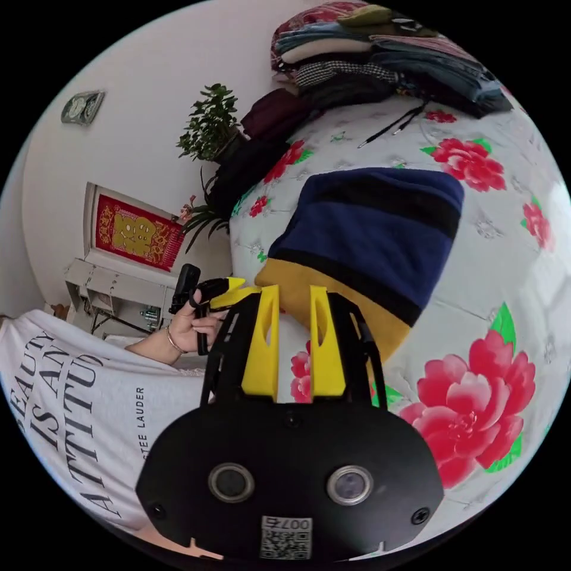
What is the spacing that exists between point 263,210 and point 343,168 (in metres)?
0.329

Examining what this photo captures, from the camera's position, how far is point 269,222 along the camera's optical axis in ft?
1.746

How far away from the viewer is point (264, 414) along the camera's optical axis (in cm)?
4.6

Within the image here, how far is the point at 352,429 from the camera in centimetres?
4.0

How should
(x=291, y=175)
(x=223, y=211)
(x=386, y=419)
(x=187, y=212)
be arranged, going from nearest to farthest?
1. (x=386, y=419)
2. (x=291, y=175)
3. (x=223, y=211)
4. (x=187, y=212)

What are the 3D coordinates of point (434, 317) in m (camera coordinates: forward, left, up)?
(0.182, -0.211, -0.036)

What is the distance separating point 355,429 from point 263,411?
31 mm

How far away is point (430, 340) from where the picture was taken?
181mm

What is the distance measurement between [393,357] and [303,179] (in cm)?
54.2

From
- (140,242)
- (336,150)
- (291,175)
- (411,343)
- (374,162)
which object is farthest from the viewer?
(140,242)

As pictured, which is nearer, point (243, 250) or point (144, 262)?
point (243, 250)

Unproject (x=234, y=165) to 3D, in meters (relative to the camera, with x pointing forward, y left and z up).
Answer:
(0.631, 0.249, 0.599)

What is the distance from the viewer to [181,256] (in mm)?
2084

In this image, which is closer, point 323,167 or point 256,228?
point 323,167

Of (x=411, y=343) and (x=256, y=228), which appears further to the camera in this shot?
(x=256, y=228)

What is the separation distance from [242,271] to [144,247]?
7.614ft

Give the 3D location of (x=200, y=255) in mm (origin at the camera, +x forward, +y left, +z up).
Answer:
(2116, 1198, 517)

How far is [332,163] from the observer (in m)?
0.400

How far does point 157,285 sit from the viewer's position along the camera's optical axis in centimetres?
205.3

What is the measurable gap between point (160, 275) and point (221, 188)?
201.9 centimetres

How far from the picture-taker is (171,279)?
2080 millimetres

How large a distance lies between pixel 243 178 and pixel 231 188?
7.6 centimetres

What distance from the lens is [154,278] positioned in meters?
1.985
